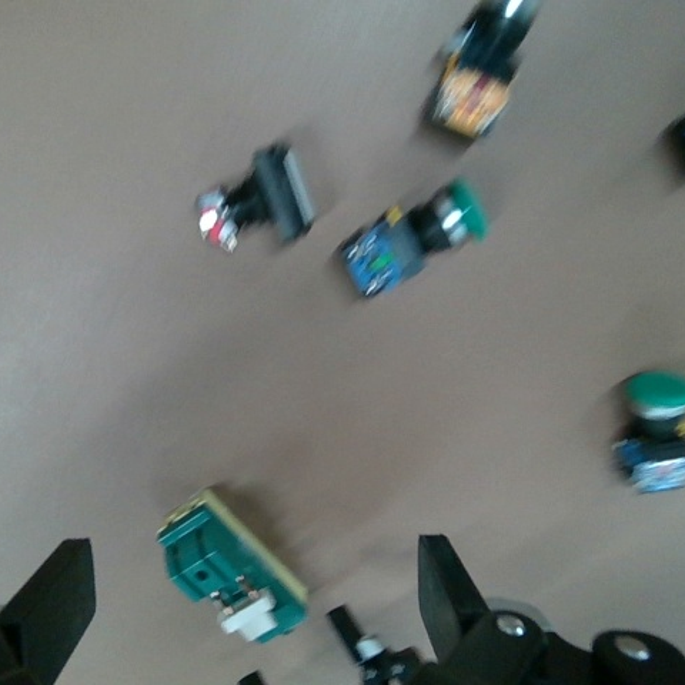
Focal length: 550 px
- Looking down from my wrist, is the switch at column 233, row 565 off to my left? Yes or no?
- yes
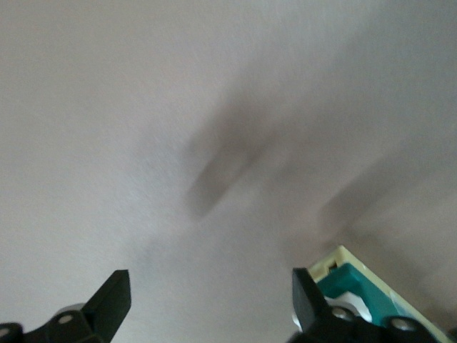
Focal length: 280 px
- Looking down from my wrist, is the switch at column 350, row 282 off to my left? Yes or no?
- no
